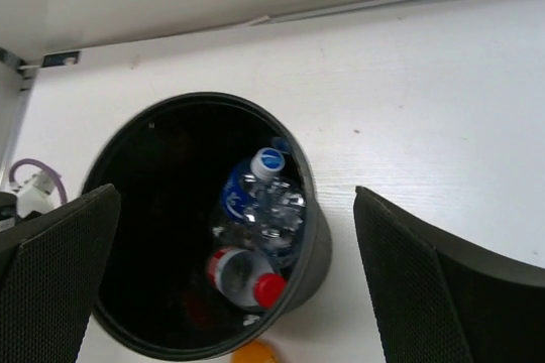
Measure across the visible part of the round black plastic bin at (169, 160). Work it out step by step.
Real span ~ 23.0 cm
Edge pixels: (198, 93), (218, 355)
Span in the image = sqrt((218 - 198)**2 + (355 - 93)**2) = 263 px
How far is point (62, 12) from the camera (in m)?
0.764
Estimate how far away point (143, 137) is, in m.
0.420
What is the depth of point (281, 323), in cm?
54.6
